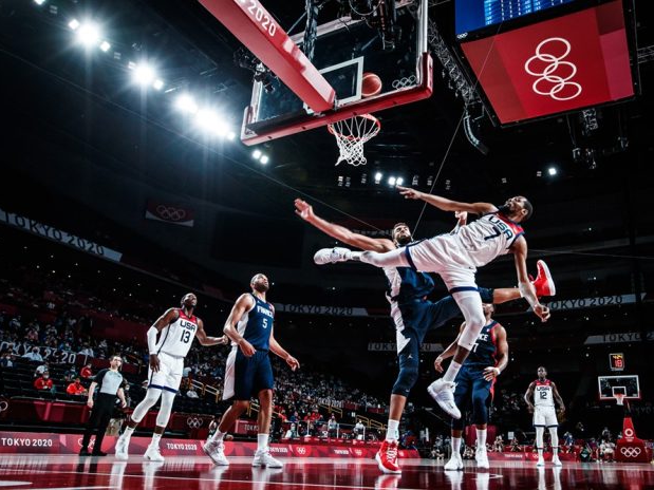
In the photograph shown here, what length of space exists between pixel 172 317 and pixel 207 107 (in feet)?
38.3

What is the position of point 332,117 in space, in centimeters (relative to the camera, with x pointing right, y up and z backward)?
(7, 170, -690)

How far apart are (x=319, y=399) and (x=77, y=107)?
653 inches

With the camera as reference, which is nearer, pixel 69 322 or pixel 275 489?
pixel 275 489

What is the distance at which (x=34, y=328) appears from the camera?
17600 millimetres

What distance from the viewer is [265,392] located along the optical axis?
5.52 meters

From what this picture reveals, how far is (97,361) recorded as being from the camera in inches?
683

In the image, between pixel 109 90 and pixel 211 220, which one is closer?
pixel 109 90

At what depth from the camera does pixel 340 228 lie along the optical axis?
4.94 meters

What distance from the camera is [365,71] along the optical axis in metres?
6.91

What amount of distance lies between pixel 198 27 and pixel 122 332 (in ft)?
49.7

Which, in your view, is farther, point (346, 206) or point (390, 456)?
point (346, 206)

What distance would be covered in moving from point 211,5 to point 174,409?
1138 cm

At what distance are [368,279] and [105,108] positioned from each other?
19068 millimetres

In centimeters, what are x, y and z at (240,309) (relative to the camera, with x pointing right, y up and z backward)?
(-95, -71, -566)

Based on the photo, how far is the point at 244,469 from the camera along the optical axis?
4.67 meters

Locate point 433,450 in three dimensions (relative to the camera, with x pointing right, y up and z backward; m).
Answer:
(3.95, -7.59, -19.03)

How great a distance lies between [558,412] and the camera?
10.3 metres

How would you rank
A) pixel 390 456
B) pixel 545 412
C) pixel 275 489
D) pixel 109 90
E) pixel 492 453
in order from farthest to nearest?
1. pixel 109 90
2. pixel 492 453
3. pixel 545 412
4. pixel 390 456
5. pixel 275 489

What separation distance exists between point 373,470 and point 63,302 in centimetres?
2012

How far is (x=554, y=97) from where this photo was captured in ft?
28.1

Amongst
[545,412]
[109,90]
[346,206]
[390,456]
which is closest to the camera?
[390,456]

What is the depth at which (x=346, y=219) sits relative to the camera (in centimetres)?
3071
